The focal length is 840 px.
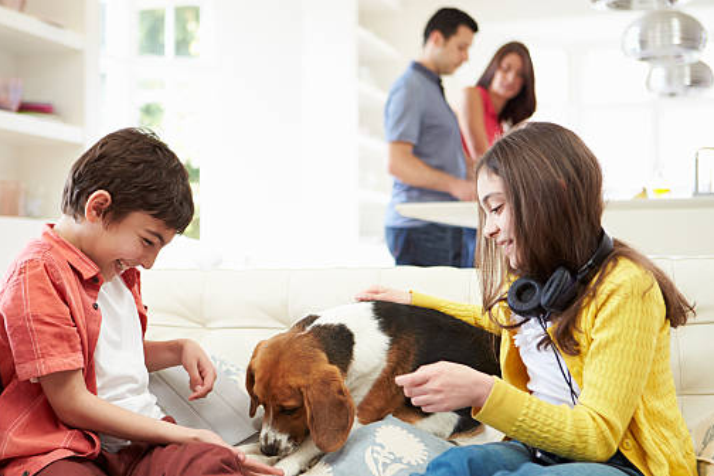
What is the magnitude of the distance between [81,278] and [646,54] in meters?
3.07

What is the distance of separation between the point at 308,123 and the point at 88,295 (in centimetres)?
508

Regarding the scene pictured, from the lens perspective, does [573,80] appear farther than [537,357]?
Yes

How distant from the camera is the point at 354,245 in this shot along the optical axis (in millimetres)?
6456

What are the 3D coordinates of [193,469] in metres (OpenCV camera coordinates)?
(-0.25, 0.36, 1.30)

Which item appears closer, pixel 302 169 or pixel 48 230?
pixel 48 230

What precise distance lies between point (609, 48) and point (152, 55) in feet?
13.6

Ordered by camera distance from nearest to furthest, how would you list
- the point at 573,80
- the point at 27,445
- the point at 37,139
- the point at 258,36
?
the point at 27,445
the point at 37,139
the point at 258,36
the point at 573,80

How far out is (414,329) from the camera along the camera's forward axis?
5.45 ft

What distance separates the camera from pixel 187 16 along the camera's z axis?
6.09 m

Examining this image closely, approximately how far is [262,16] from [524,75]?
3.29 metres

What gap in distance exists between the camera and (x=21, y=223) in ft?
11.7

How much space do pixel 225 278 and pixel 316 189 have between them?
4437 millimetres

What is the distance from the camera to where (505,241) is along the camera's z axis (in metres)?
1.38

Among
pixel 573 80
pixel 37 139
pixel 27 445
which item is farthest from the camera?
pixel 573 80

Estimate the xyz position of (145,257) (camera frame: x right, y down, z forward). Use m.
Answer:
(-0.38, 0.03, 1.49)

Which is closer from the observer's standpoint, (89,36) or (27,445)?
(27,445)

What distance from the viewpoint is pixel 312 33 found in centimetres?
640

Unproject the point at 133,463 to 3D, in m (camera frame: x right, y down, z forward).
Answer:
(-0.38, 0.38, 1.42)

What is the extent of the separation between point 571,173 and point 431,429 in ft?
1.90

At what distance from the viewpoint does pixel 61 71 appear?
3.91m

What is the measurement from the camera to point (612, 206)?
9.54 feet

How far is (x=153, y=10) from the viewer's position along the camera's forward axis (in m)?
6.01
